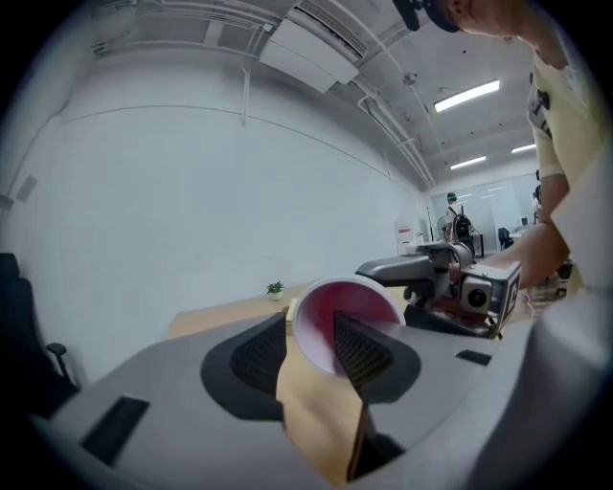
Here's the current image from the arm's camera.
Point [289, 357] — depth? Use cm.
Approximately 27.7 cm
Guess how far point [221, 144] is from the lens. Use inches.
Approximately 31.6 in
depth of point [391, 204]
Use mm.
Approximately 2326 mm
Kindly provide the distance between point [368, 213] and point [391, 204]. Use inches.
Approximately 36.8 in
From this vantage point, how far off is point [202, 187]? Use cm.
Approximately 72.2 cm
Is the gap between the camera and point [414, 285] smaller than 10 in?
Yes
